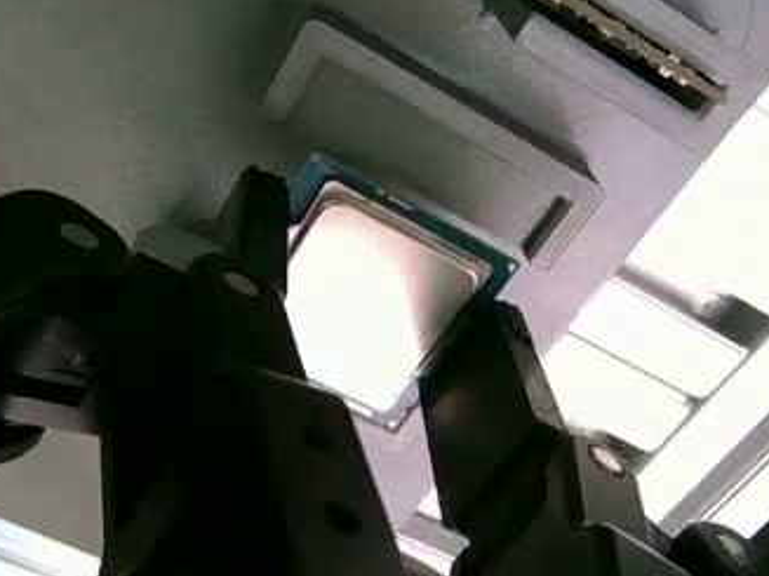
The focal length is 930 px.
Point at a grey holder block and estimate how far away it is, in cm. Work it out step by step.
Location: (370, 109)
Endpoints: (286, 59), (579, 229)
Apparent size = √((579 - 286)² + (229 - 59)²) = 339 px
True size ≈ 5.7 cm
Depth = focal length × true size / apparent size = 930 × 5.7 / 339 = 15.6 cm
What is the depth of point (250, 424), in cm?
8.7
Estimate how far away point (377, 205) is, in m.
0.14
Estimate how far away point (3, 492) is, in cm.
21.0
